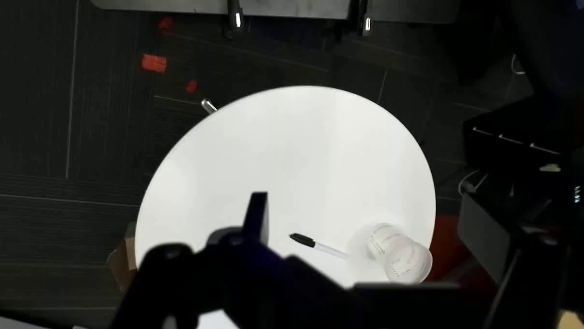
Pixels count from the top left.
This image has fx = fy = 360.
the spot at 273,129 depth from viewpoint	62.0 cm
the spot at 185,139 depth from viewpoint	57.8 cm
the spot at 495,236 depth from viewpoint	13.0 cm
the spot at 436,158 depth from viewpoint	161.9 cm
the spot at 60,22 depth from viewpoint	106.8 cm
the spot at 131,152 depth from viewpoint	122.7 cm
